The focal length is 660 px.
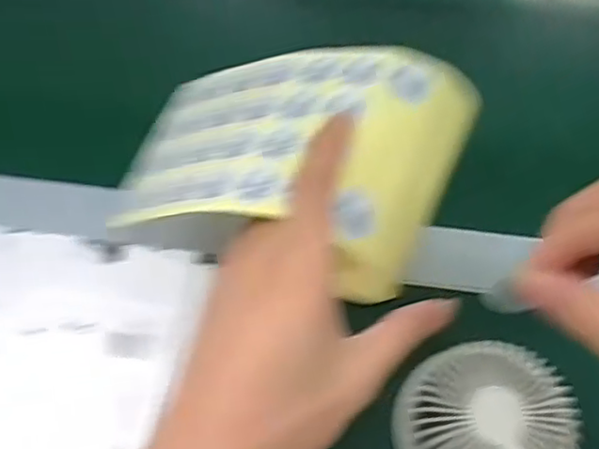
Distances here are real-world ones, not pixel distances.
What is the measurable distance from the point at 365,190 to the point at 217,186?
0.07 m

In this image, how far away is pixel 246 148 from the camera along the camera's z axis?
1.069 feet

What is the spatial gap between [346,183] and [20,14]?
2.456 feet

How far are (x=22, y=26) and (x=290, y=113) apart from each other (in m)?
0.69

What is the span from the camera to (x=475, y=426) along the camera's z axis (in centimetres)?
31.8

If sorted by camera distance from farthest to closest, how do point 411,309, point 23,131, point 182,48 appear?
point 182,48
point 23,131
point 411,309

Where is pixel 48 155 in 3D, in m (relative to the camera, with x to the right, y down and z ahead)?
(-0.347, -0.096, 0.922)

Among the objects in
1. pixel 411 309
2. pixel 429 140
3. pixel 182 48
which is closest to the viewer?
pixel 411 309

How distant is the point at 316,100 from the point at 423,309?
0.379 feet

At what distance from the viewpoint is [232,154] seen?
0.33 m

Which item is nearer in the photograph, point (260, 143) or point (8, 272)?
point (260, 143)

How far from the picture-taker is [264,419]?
0.800 ft

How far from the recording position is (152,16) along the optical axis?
0.99m

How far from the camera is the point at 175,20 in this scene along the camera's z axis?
1008 millimetres

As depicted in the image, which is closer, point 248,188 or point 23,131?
point 248,188

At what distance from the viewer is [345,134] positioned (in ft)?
1.00

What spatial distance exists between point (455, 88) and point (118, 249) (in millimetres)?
213

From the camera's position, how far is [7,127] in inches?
34.94

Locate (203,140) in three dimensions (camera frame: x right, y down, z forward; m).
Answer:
(-0.051, -0.044, 0.348)

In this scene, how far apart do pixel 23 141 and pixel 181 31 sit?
0.952 ft

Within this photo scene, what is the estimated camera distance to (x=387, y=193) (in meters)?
0.31

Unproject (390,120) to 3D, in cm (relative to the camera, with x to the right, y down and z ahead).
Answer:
(4.4, -5.1, 31.9)

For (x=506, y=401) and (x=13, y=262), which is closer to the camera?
(x=506, y=401)
